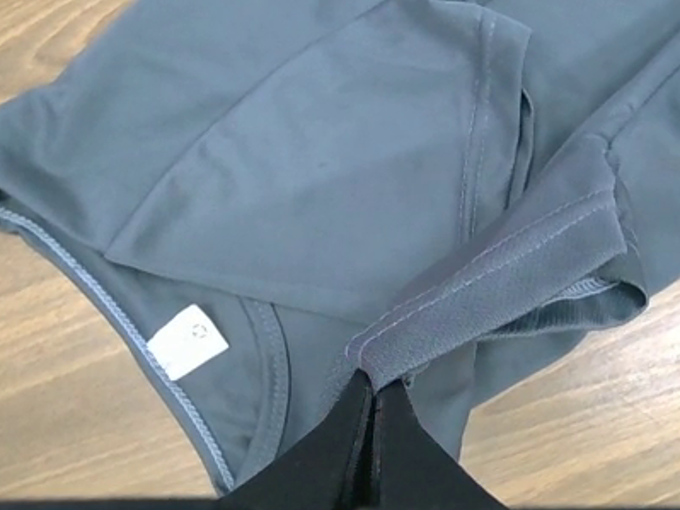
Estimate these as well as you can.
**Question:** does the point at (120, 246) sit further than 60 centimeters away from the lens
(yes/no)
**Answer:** no

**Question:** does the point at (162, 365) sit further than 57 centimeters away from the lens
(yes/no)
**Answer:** no

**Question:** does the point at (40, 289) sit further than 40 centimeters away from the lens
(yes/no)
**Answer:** no

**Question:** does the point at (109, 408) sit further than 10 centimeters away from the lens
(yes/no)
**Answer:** yes

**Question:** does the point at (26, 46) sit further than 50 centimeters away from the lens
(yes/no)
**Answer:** no

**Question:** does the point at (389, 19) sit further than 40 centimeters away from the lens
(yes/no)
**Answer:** no

